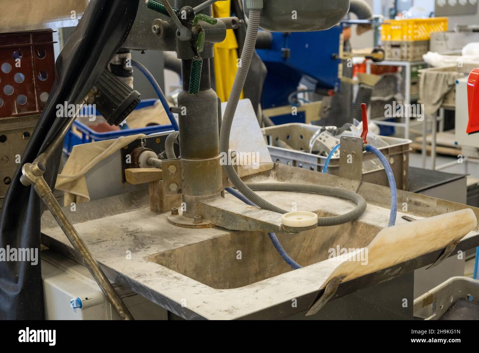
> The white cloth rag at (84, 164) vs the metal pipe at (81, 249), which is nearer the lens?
metal pipe
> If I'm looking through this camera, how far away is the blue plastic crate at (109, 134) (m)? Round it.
3.5
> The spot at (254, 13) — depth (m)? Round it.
2.3
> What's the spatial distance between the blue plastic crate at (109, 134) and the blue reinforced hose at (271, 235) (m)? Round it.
1.2
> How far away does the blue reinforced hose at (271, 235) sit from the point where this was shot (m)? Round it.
2.6
